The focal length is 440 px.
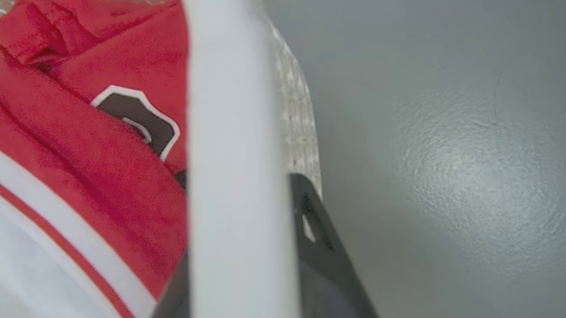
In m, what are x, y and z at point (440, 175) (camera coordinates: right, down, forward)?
(0.063, 0.007, 0.181)

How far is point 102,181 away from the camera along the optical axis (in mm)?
151

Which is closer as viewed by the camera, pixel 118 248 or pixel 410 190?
pixel 118 248

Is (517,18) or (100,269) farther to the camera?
(517,18)

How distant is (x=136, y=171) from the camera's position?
151mm

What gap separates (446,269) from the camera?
0.601 feet

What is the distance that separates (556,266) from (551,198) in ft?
0.085

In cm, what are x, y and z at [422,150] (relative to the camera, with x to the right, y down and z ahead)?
(5.7, -0.3, 18.2)

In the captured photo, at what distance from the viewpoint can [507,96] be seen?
174mm

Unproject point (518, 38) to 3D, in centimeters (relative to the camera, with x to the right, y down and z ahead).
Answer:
(9.0, -4.6, 17.2)

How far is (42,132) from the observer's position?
15.7cm

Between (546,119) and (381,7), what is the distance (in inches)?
3.03

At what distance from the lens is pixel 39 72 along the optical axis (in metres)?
0.164

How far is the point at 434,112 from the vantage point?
18.1 cm

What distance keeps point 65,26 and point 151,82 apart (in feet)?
0.139

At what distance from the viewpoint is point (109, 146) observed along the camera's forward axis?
0.504 feet

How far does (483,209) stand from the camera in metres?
0.179

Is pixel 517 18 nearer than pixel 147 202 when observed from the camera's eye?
No

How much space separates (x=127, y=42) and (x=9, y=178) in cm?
6.5

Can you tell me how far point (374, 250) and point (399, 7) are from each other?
102 millimetres

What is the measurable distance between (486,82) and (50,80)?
171mm
